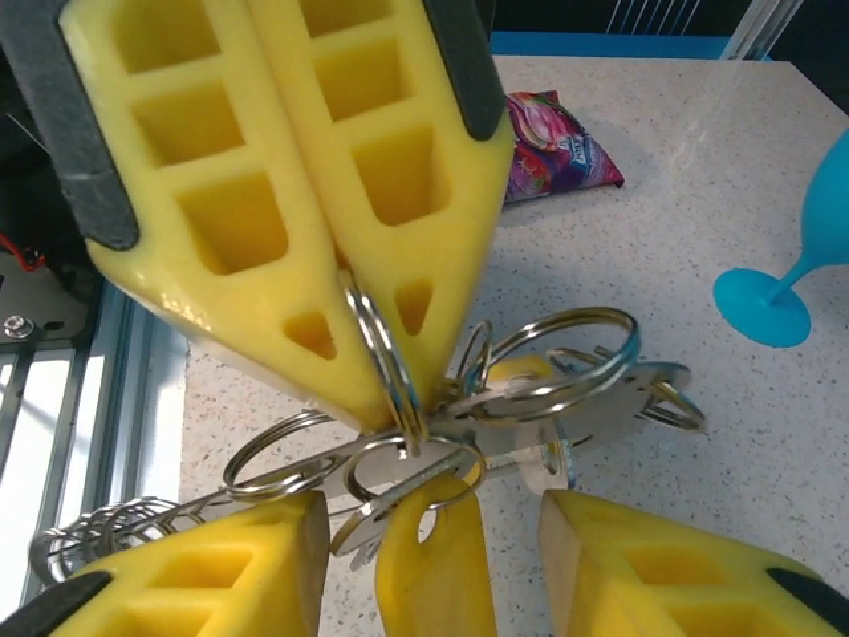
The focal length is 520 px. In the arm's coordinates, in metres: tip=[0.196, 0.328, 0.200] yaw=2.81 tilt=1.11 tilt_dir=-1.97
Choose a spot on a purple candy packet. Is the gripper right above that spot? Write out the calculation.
Purple candy packet: at (559, 158)
Where the gripper would land: (434, 516)
Offset right in the picture ≈ 0.130 m
Offset up in the picture ≈ 0.341 m
Picture right, in the arm's axes = (cos(yaw), sin(yaw)) = (cos(2.81), sin(2.81)) = (-0.946, 0.326)
Picture up, in the arm's axes = (-sin(yaw), cos(yaw)) = (-0.326, -0.946)
Move = offset right × picture right + offset up × picture up = 0.130 × (-0.946, 0.326) + 0.341 × (-0.326, -0.946) = (-0.234, -0.280) m
Target = tip + move = (0.196, 0.328) + (-0.234, -0.280) = (-0.038, 0.048) m
Distance to move = √((-0.234)² + (-0.280)²) = 0.365 m
Lined up (within 0.02 m)? 0.365 ≥ 0.02, so no
